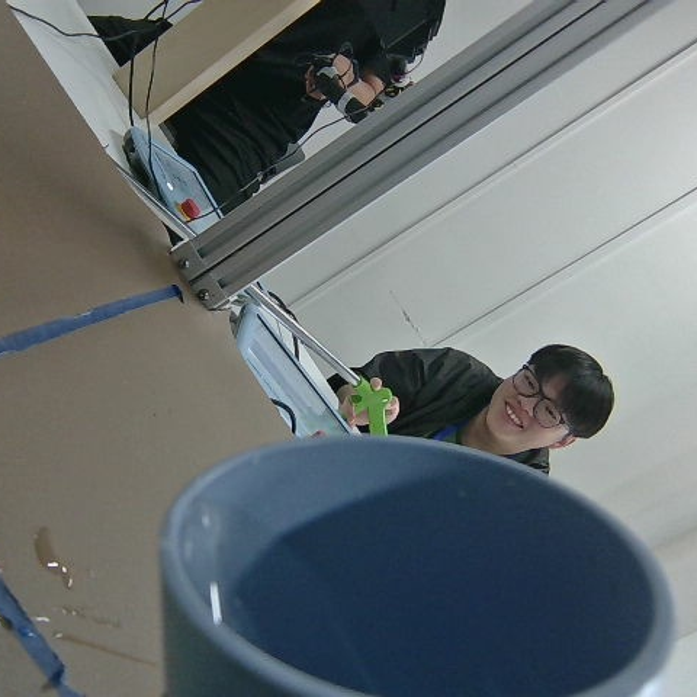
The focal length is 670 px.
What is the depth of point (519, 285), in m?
2.46
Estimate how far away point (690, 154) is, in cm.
231.7
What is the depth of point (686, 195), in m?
2.34
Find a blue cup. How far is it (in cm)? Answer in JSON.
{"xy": [337, 567], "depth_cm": 15.9}
